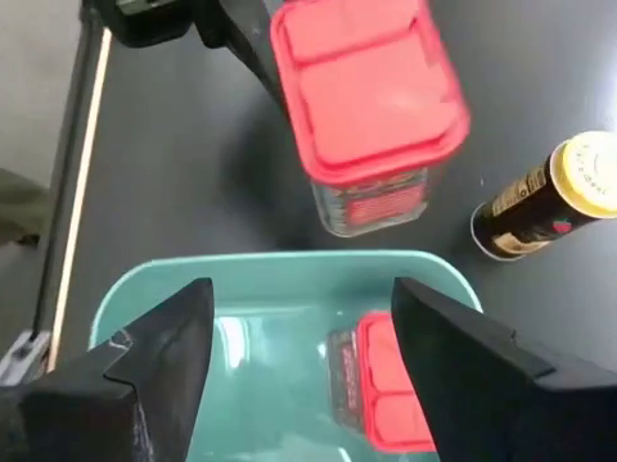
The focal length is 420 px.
The teal bin located at (248, 320) appears at a camera distance of 0.30 m.
Out of point (233, 406) and point (203, 159), the one further from the camera is point (203, 159).
In camera coordinates, point (420, 226) has a depth of 0.34 m.
Between point (319, 408) and point (22, 212), the one that lies farther from the camera is point (22, 212).
From the camera's viewpoint, the farther of point (282, 154) and point (615, 73) is point (615, 73).
Straight-line distance, the teal bin located at (248, 320) to point (22, 212): 0.63 m.
